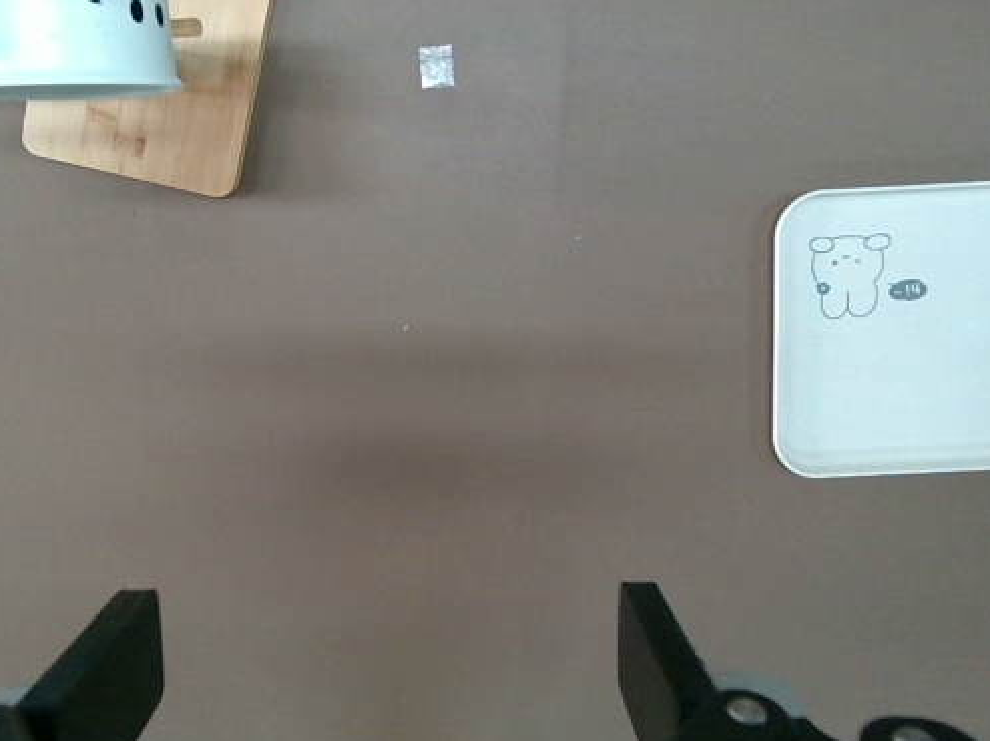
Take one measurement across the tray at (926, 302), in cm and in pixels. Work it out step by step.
Physical span ≈ 21.8 cm
Edge pixels: (926, 185), (926, 470)
Span in pixels = 470 - 185 = 285 px
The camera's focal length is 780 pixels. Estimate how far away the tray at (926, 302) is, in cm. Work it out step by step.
Depth = focal length * physical span / span in pixels = 780 * 21.8 / 285 = 59.7 cm
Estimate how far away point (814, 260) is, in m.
0.576
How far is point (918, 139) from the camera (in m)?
0.563
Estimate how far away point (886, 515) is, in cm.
60.7
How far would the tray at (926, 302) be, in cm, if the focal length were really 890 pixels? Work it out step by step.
Depth = focal length * physical span / span in pixels = 890 * 21.8 / 285 = 68.1 cm
